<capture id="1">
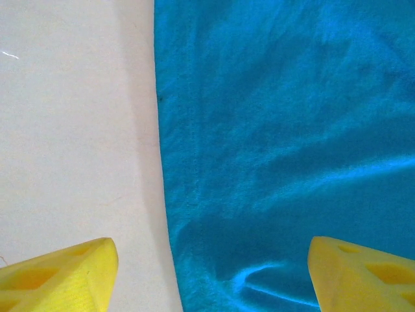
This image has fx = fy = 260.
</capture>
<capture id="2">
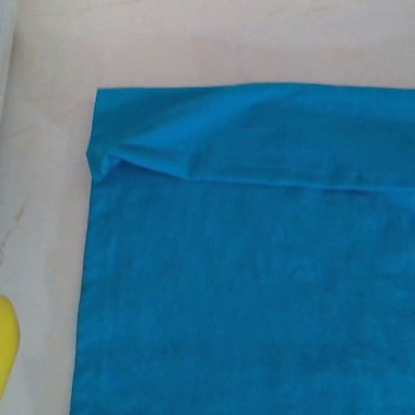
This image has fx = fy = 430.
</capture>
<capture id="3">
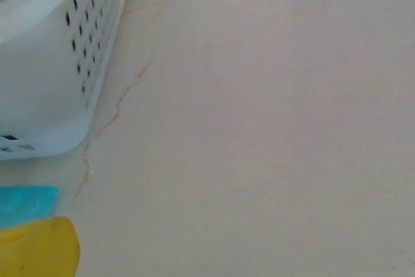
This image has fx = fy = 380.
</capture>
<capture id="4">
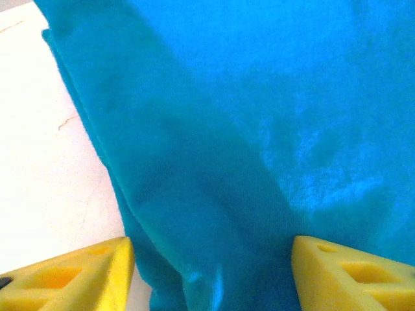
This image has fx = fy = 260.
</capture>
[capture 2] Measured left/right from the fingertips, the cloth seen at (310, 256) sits 5.5cm right.
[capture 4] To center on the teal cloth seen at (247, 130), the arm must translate right.
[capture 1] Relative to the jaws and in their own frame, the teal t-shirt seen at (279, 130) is 3.5cm right, 2.6cm up and 5.6cm forward.
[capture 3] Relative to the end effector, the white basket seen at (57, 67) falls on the left.
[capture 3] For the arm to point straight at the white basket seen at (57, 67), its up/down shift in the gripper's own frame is 2.1cm up.
